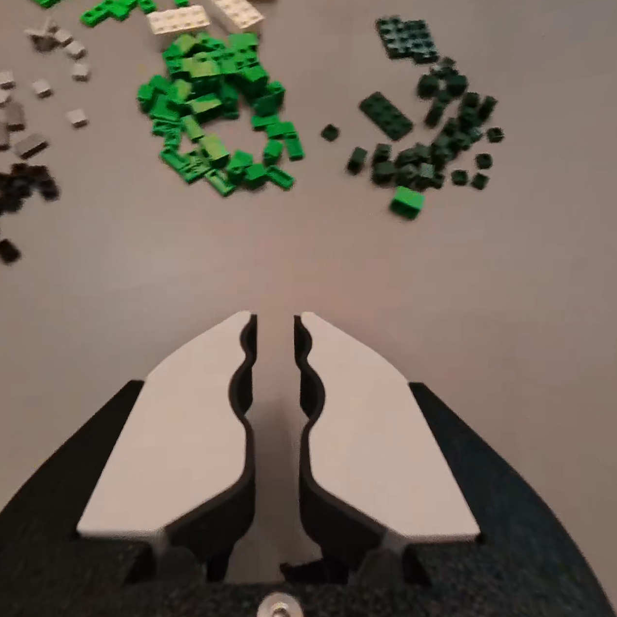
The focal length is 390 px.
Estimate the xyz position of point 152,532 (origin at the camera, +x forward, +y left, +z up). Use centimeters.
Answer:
(5.7, 2.5, -3.6)

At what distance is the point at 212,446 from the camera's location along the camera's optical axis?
74 millimetres

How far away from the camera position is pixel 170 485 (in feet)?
0.21

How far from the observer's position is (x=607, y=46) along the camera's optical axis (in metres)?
0.32

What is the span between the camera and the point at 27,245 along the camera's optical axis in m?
0.18

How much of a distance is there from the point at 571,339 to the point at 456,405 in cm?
7.7

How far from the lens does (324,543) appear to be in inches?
2.82

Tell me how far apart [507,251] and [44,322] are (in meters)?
0.24

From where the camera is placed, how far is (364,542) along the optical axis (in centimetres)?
6.4

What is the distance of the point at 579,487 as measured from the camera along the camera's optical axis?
19.0 cm

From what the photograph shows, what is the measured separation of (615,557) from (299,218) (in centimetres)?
22.0

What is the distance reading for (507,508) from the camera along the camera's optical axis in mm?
67

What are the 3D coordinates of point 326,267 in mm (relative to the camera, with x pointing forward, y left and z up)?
(211, -8, 19)

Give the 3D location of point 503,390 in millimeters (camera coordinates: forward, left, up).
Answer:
(203, -96, -43)

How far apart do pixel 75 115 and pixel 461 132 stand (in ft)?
0.73

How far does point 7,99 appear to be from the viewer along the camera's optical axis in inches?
8.30
